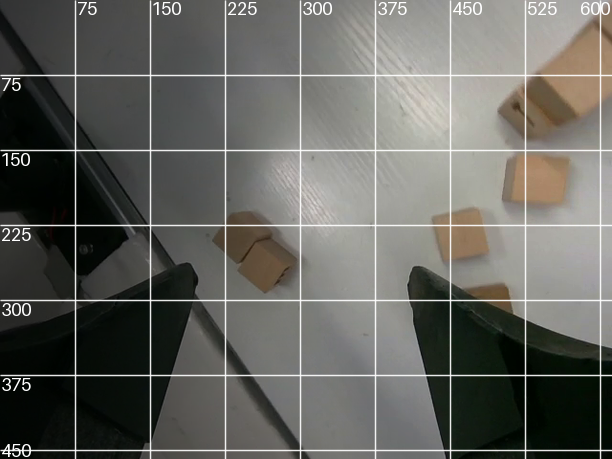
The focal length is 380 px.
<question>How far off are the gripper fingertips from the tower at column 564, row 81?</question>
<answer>15.5 cm</answer>
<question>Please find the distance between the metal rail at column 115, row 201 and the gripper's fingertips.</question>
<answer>28.7 cm</answer>
